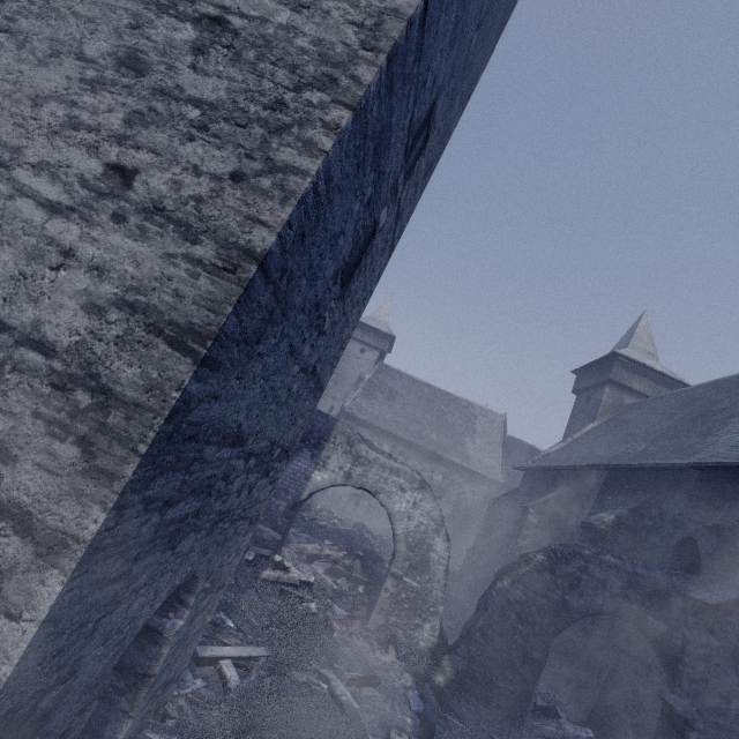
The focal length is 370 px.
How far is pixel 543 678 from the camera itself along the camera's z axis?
32.8ft

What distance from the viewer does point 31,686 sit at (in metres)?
1.66

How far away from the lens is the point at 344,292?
400cm

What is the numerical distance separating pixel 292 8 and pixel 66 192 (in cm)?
192

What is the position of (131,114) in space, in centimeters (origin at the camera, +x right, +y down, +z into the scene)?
(-145, -155, 224)

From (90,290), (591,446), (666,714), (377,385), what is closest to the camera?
(90,290)

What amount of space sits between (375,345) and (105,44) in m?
30.9

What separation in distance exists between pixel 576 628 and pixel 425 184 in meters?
12.2

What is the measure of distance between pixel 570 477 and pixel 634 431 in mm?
3274

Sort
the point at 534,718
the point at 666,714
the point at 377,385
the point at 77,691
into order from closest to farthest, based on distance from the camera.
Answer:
1. the point at 77,691
2. the point at 666,714
3. the point at 534,718
4. the point at 377,385

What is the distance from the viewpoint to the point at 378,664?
299 inches

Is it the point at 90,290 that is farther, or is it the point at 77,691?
the point at 77,691

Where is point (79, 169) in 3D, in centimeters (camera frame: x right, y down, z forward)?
(-167, -116, 213)

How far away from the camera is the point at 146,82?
7.58 feet

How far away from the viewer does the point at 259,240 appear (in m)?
2.03

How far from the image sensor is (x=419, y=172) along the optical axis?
5.13 m

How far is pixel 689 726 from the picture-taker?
6230 millimetres

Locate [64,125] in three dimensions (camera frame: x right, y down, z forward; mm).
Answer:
(-1829, -1463, 2213)

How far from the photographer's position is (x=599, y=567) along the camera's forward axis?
26.5 feet

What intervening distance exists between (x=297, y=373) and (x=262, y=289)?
60.0 inches

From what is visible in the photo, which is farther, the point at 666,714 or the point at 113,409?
the point at 666,714

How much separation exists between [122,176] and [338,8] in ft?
6.06

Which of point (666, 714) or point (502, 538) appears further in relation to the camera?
point (502, 538)
